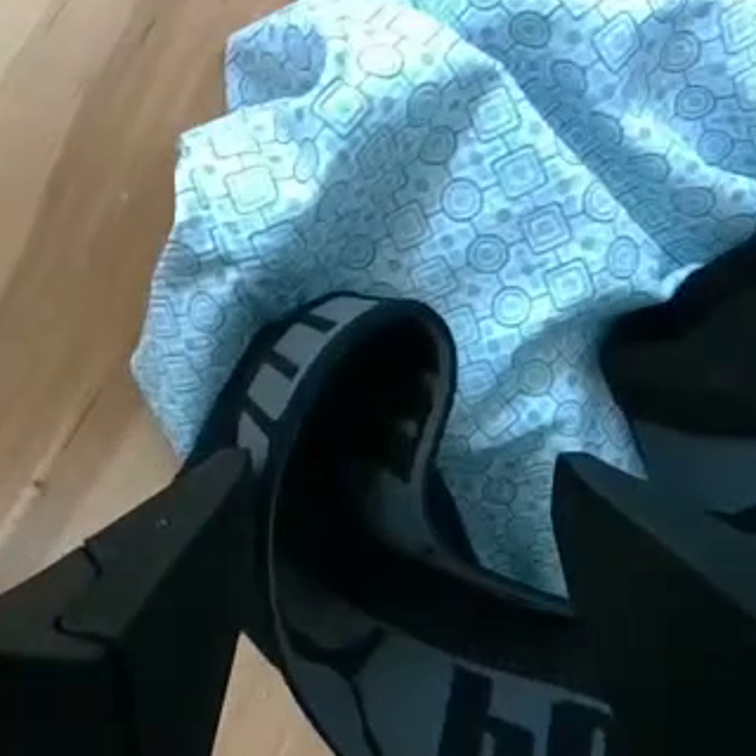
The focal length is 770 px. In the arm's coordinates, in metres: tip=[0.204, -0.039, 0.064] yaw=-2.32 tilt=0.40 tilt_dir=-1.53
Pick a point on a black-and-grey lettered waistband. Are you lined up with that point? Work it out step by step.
Black-and-grey lettered waistband: pixel (350, 461)
Spot straight below the gripper: (349, 461)
Offset right in the picture ~ 0.001 m
Offset up in the picture ~ -0.001 m
Picture right, in the arm's axes = (cos(yaw), sin(yaw)) = (cos(-2.32), sin(-2.32)) = (-0.681, -0.732)
Picture up, in the arm's axes = (-sin(yaw), cos(yaw)) = (0.732, -0.681)
Move = offset right * picture right + offset up * picture up = 0.001 * (-0.681, -0.732) + (-0.001) * (0.732, -0.681) = (-0.001, 0.000) m
Goal = tip + move = (0.204, -0.039) + (-0.001, 0.000) = (0.203, -0.039) m
Distance to move = sqrt((-0.001)**2 + 0.000**2) = 0.001 m
Lined up (within 0.02 m)? 0.001 < 0.02, so yes
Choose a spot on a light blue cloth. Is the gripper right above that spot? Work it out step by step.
Light blue cloth: pixel (563, 190)
Spot straight below the gripper: (349, 461)
Offset right in the picture ~ 0.036 m
Offset up in the picture ~ 0.046 m
Picture right, in the arm's axes = (cos(yaw), sin(yaw)) = (cos(-2.32), sin(-2.32)) = (-0.681, -0.732)
Picture up, in the arm's axes = (-sin(yaw), cos(yaw)) = (0.732, -0.681)
Move = offset right * picture right + offset up * picture up = 0.036 * (-0.681, -0.732) + 0.046 * (0.732, -0.681) = (0.009, -0.058) m
Goal = tip + move = (0.204, -0.039) + (0.009, -0.058) = (0.213, -0.097) m
Distance to move = sqrt(0.009**2 + (-0.058)**2) = 0.059 m
Lined up (within 0.02 m)? 0.059 >= 0.02, so no
